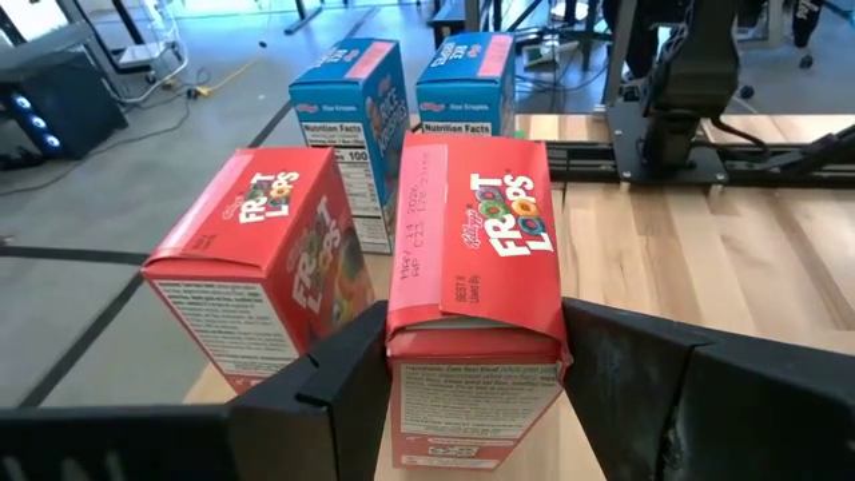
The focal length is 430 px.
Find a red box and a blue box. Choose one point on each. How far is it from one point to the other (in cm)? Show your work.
Red box: pixel (476, 336), depth ~ 9.5 cm
Blue box: pixel (464, 86), depth ~ 21.0 cm
Gap in the image plane ~ 9.7 cm
Depth gap = 21.0 - 9.5 = 11.5 cm
Distance = sqrt(gap in the image plane**2 + depth gap**2) = sqrt(9.7**2 + 11.5**2) = 15.0 cm
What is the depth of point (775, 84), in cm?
244.5
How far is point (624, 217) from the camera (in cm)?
53.1
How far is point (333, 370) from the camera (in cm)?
6.8
